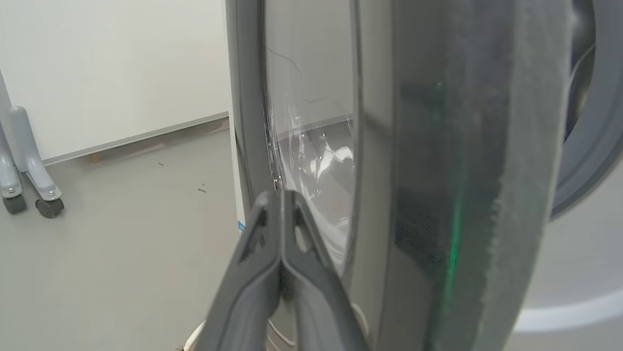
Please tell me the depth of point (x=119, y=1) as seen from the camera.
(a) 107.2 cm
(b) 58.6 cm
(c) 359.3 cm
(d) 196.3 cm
(a)
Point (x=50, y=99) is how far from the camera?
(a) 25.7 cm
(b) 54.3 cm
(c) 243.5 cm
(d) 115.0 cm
(d)
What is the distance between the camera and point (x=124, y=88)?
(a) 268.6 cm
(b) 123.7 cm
(b)
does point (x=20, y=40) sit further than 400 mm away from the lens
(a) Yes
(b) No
(a)
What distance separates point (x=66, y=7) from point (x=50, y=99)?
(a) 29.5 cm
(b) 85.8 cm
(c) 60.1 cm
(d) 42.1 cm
(a)
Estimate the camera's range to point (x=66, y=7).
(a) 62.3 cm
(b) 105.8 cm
(b)
